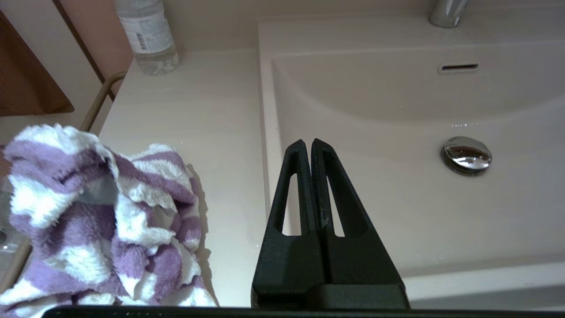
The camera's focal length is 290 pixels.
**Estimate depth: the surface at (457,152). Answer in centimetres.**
42.2

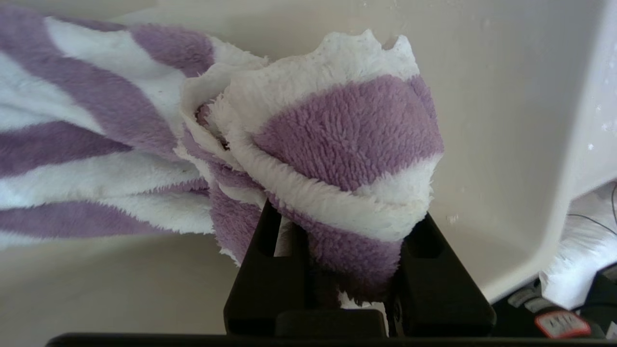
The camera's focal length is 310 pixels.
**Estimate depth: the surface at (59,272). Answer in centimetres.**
20.0

